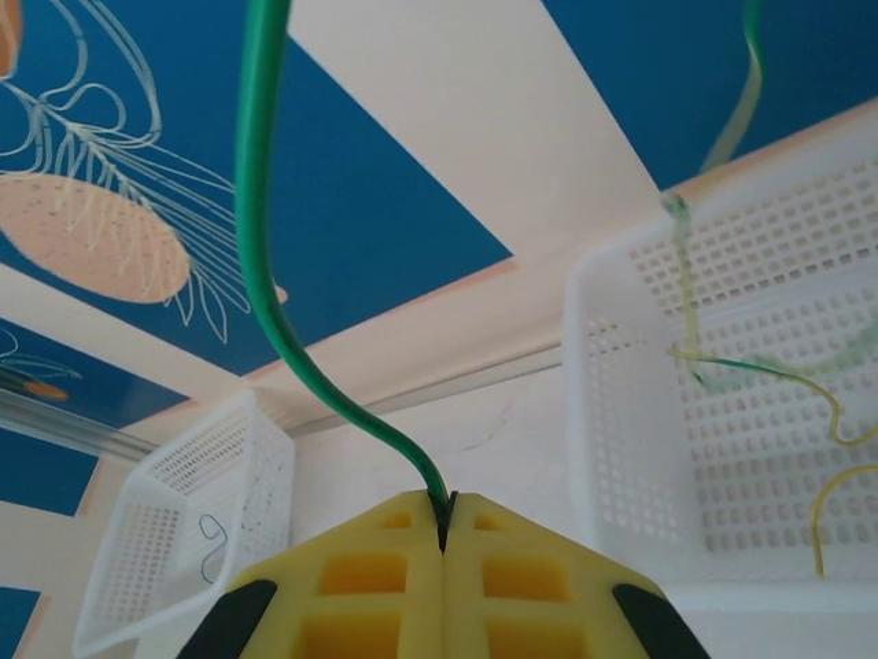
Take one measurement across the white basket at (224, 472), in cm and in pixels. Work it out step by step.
True span ≈ 36.0 cm
Edges: (83, 605), (292, 444)
Span in the image = √((292 - 83)² + (605 - 444)²) = 264 px
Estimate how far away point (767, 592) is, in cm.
25.5
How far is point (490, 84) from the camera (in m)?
0.32
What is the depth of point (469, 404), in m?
0.58
